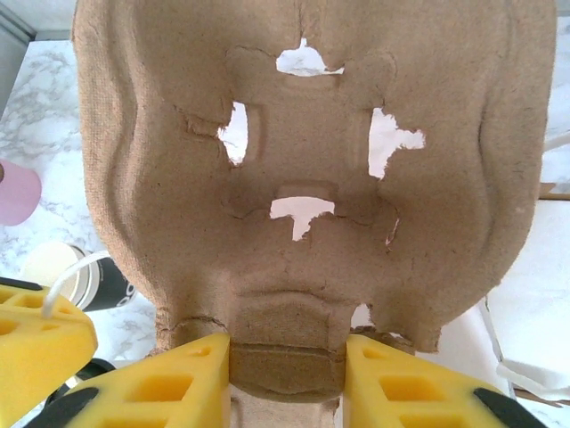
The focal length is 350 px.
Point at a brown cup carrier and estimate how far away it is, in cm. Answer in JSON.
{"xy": [416, 242], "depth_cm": 9.1}
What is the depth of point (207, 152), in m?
0.096
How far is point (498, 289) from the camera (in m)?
0.376
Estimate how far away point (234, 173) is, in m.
0.107
